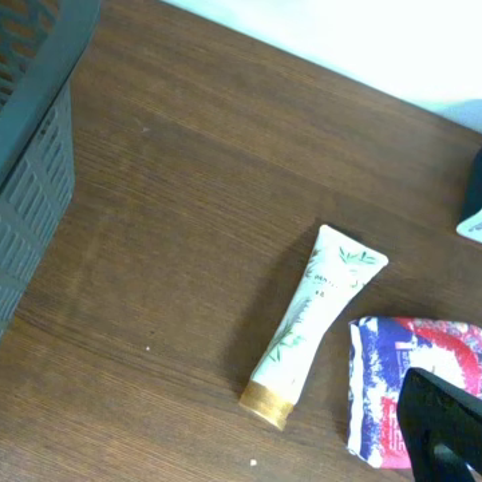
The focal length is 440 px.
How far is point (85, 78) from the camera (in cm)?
50.8
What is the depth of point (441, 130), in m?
0.535
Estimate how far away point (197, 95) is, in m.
0.516
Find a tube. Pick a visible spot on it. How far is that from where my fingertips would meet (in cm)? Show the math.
Where the fingertips would meet: pixel (183, 396), depth ≈ 9.5 cm
Tube: pixel (344, 263), depth ≈ 45.5 cm
Forward = object depth − fingertip depth = 45.5 − 9.5 = 36.0 cm
Right of the fingertips ≈ 16.5 cm
Down from the fingertips ≈ -1.2 cm
Total distance = √(forward² + right² + down²) = √(36.0² + 16.5² + (-1.2)²) = 39.6 cm
